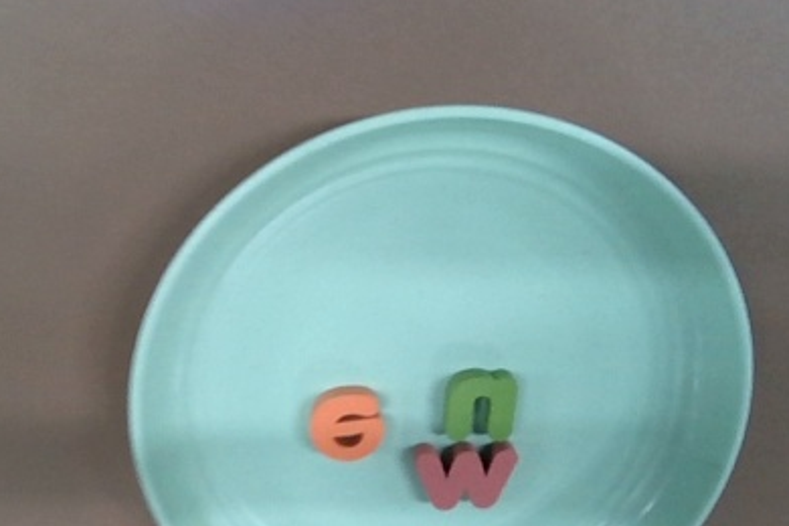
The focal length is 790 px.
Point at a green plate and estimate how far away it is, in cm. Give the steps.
Pixel: (442, 205)
Endpoints: (136, 470), (745, 304)
Apparent span = √((745 - 136)² + (470 - 304)²) = 631 px
Actual span ≈ 19.7 cm
Distance from the camera = focal length · actual span / apparent span = 790 · 19.7 / 631 = 24.7 cm
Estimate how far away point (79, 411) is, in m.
0.276
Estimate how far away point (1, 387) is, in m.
0.272
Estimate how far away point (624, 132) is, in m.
0.244
